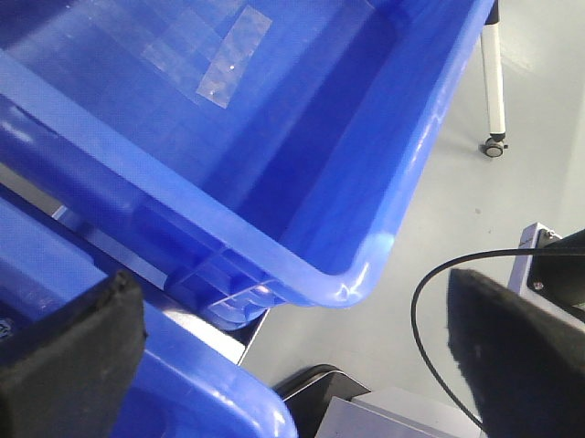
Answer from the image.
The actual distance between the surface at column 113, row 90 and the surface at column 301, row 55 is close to 199 millimeters.
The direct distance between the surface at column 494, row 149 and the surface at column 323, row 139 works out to 1311 millimeters.
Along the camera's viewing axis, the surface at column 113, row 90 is 372 millimeters out.
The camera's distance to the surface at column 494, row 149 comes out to 1569 millimeters.
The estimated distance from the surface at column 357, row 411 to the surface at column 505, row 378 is 843 millimeters.
